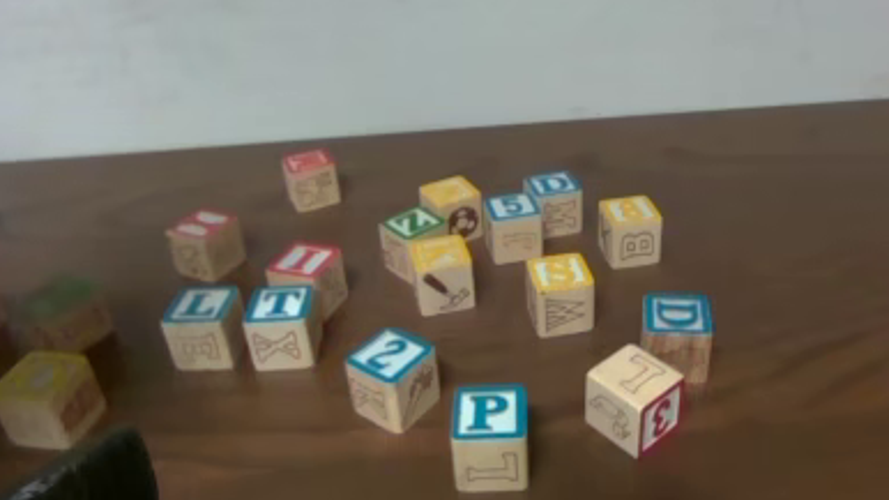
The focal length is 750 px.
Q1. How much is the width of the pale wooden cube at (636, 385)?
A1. 42 millimeters.

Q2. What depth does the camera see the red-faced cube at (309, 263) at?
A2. 397 millimeters.

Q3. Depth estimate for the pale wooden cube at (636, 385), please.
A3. 309 millimeters.

